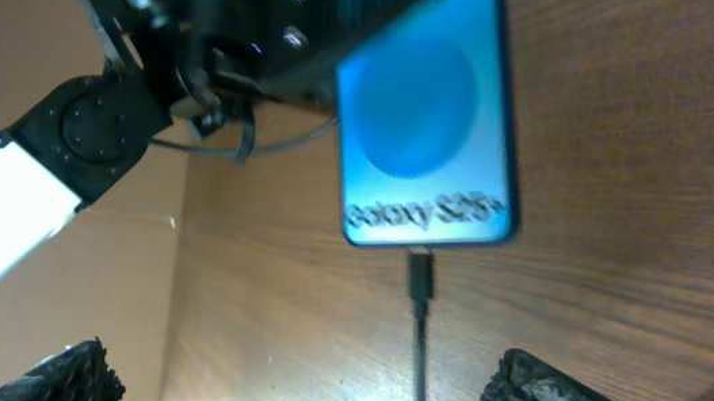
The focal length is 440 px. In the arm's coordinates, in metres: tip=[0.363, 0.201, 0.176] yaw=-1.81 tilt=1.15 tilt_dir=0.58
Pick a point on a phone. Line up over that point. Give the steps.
Phone: at (428, 186)
Going straight down, the gripper lands at: (675, 342)
Offset right in the image ≈ -0.028 m
Offset up in the image ≈ 0.059 m
Image right, in the arm's axes = (cos(yaw), sin(yaw)) = (cos(-1.81), sin(-1.81)) = (-0.237, -0.972)
Image up, in the arm's axes = (-sin(yaw), cos(yaw)) = (0.972, -0.237)
Move = offset right × image right + offset up × image up = -0.028 × (-0.237, -0.972) + 0.059 × (0.972, -0.237) = (0.064, 0.013) m
Goal = tip + move = (0.363, 0.201) + (0.064, 0.013) = (0.427, 0.214) m
Distance to move = √(0.064² + 0.013²) = 0.065 m
Lined up already (within 0.02 m)? 0.065 ≥ 0.02, so no
